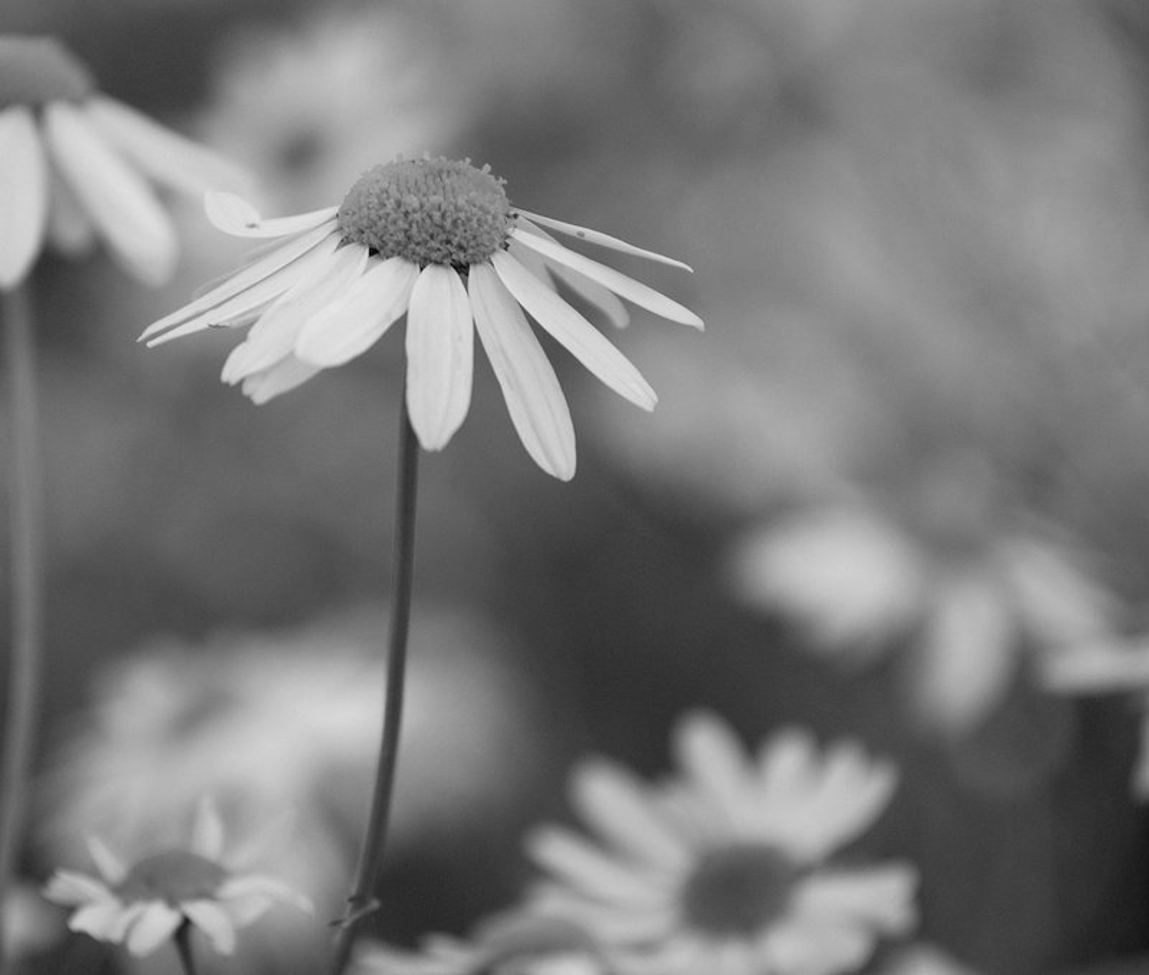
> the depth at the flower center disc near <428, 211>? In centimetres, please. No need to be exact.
19 centimetres.
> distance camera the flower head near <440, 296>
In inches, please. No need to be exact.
7 inches.
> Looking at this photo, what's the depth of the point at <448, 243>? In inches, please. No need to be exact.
8 inches.
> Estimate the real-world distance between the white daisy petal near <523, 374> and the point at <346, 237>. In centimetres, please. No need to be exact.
2 centimetres.
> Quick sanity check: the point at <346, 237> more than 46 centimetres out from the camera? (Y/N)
N.
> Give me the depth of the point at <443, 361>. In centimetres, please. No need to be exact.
18 centimetres.
